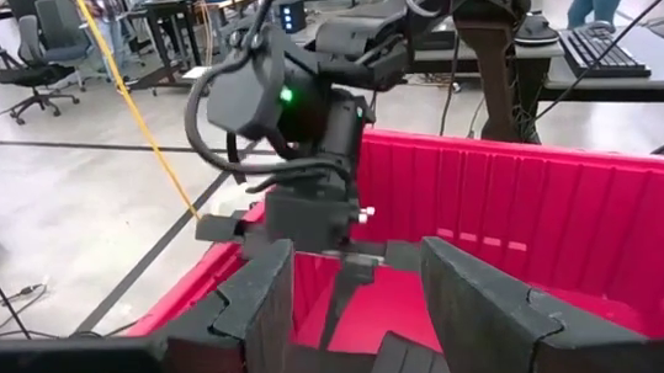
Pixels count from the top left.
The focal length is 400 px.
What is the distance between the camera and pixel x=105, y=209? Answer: Pixel x=105, y=209 sits about 98.3 in away.
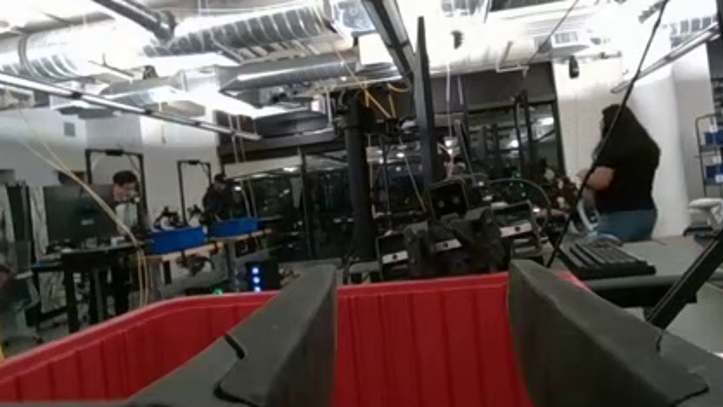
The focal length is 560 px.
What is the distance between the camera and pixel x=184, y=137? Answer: Pixel x=184, y=137 sits about 232.9 in away.
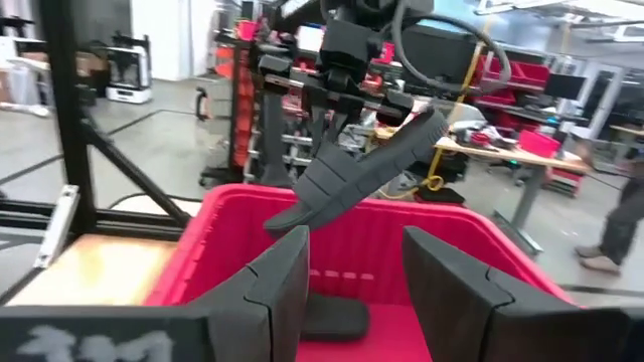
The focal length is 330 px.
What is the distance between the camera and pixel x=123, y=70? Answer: Pixel x=123, y=70 sits about 182.3 in away.
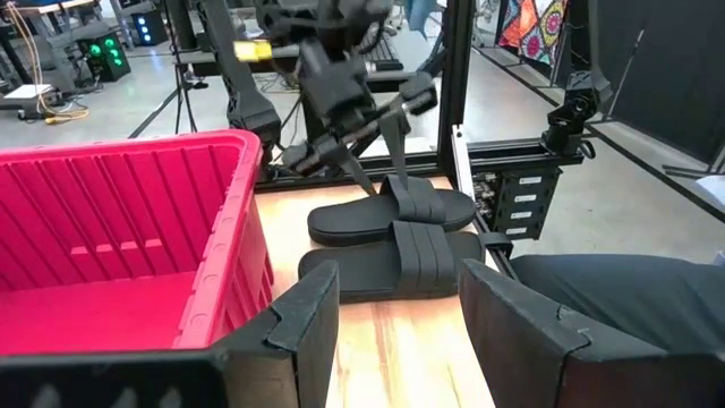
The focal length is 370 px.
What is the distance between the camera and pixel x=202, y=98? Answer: Pixel x=202, y=98 sits about 146.6 in away.
